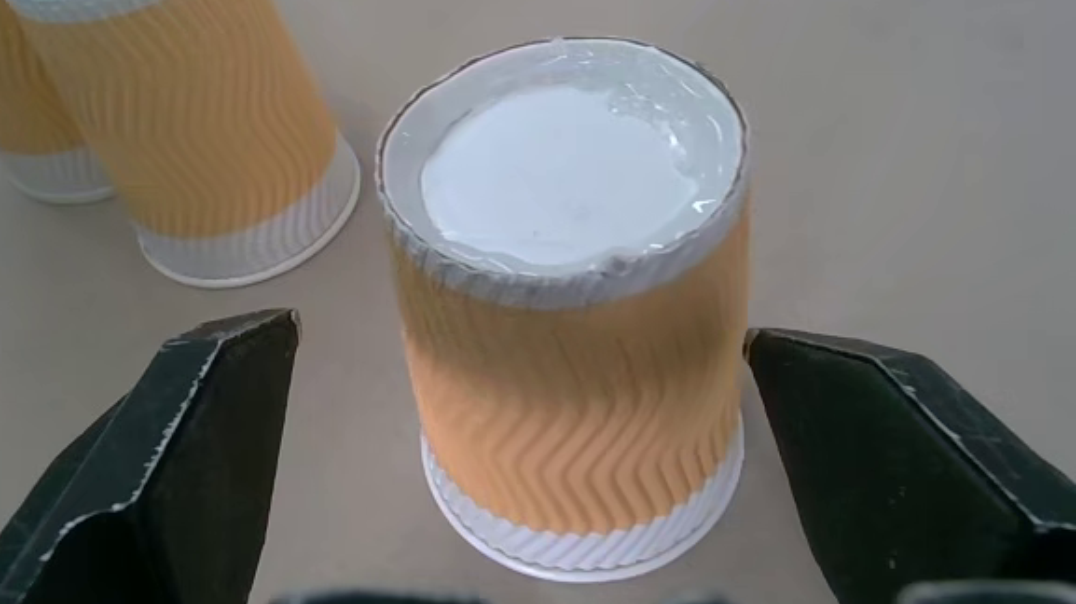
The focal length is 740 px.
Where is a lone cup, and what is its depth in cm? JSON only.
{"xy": [569, 301], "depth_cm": 9.9}
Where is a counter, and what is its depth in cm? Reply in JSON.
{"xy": [927, 94], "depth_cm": 22.2}
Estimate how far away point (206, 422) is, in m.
0.068
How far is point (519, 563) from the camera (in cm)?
14.7
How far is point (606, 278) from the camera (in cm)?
9.6
